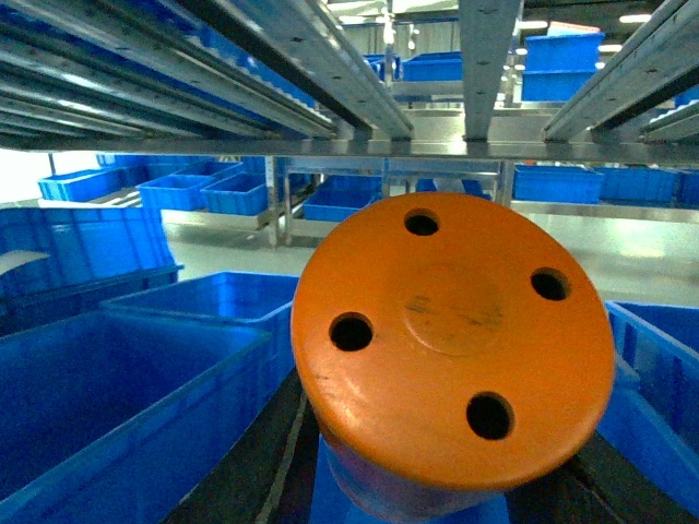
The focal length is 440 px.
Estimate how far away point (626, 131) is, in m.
0.760
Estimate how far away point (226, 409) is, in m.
0.543
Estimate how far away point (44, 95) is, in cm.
66.7
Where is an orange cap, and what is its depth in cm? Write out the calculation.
Position in the image: (453, 349)
Edge pixels: (401, 195), (503, 492)
Size in pixels = √((503 - 401)² + (492 - 195)²) = 314 px
Real size ≈ 4.6 cm
Distance = focal length × real size / size in pixels = 440 × 4.6 / 314 = 6.4 cm
